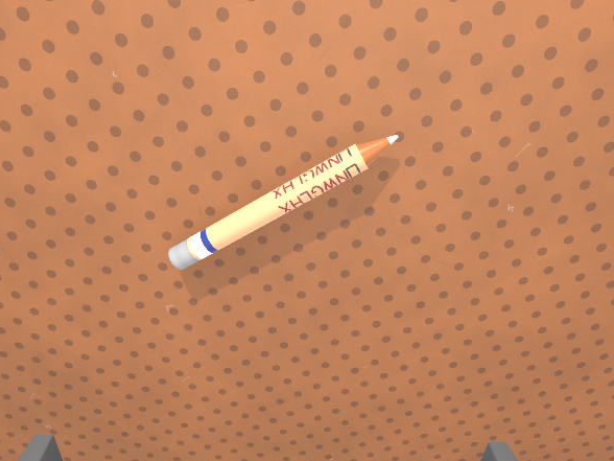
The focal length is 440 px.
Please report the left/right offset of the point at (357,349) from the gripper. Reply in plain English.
The TCP must translate sideways to align with the point at (357,349), by 5.8 centimetres right.
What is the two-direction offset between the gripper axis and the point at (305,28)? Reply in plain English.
The alignment correction needed for the point at (305,28) in the gripper's own frame is 1.4 centimetres right and 8.0 centimetres up.
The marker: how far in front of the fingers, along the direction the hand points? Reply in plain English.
The approach-axis offset between the TCP and the marker is 15.7 centimetres.
